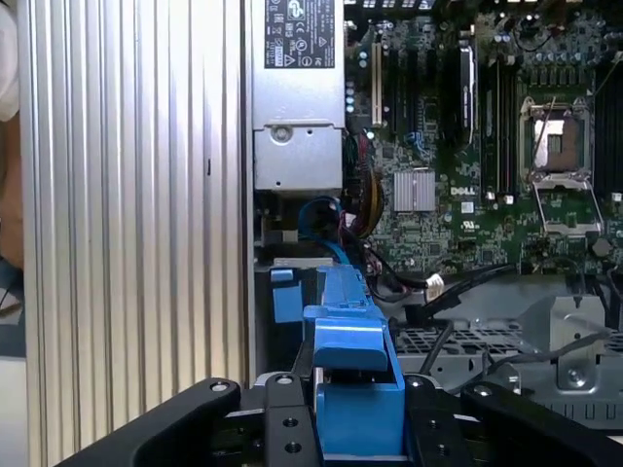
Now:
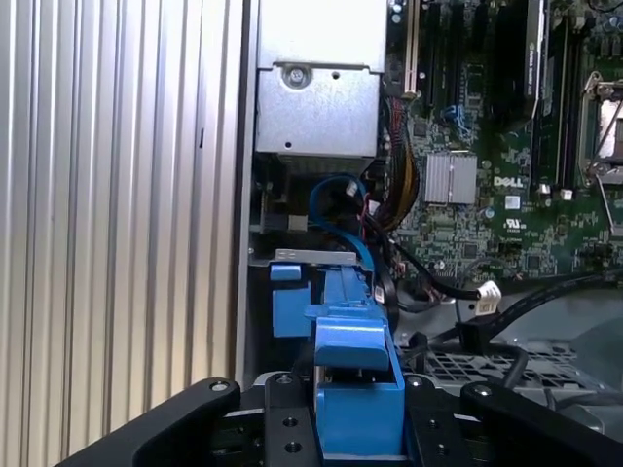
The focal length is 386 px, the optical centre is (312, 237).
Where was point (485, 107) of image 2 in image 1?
[440, 131]
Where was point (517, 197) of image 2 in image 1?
[471, 203]
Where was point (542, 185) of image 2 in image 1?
[488, 193]
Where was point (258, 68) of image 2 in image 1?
[253, 129]
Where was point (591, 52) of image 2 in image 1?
[524, 81]
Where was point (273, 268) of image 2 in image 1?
[272, 272]
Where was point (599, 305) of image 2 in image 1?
[544, 287]
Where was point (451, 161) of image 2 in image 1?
[414, 177]
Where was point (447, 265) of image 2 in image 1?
[416, 261]
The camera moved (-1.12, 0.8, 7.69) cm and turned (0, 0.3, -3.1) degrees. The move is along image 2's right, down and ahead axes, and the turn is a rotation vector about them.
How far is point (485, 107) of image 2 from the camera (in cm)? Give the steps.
In image 1: (440, 131)
Lens distortion: small
Corrected for the turn = (440, 131) rotated by (0, -0.3, 3.1) degrees = (443, 138)
Parallax in x = 443 - 485 = -42 px
Pixels from centre = 443 - 312 = 131 px
Depth = (focal length * move right - pixels from centre * move ahead) / parallax = (386 * (-1.12) - 131 * 7.69) / (-42) = (-432.32 - 1007.39) / (-42) = -1439.71 / (-42) = 34.3 cm
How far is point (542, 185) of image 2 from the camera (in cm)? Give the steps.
In image 1: (488, 193)
Lens distortion: small
Corrected for the turn = (488, 193) rotated by (0, -0.3, 3.1) degrees = (488, 203)
Parallax in x = 488 - 542 = -54 px
Pixels from centre = 488 - 312 = 176 px
Depth = (focal length * move right - pixels from centre * move ahead) / parallax = (386 * (-1.12) - 176 * 7.69) / (-54) = (-432.32 - 1353.44) / (-54) = -1785.76 / (-54) = 33.1 cm
